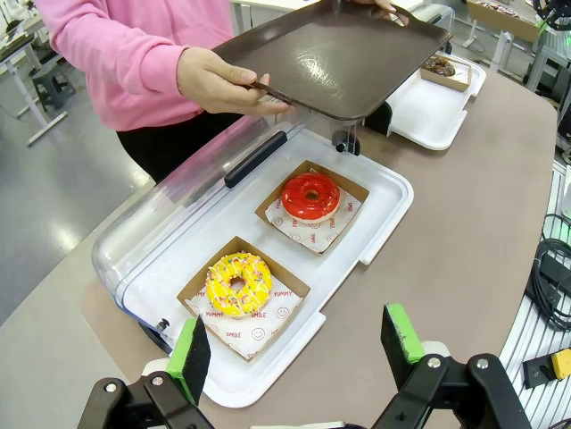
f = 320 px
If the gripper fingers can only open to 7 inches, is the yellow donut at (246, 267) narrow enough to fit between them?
yes
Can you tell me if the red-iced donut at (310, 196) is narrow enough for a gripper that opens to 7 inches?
yes
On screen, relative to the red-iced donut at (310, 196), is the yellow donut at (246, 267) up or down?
down
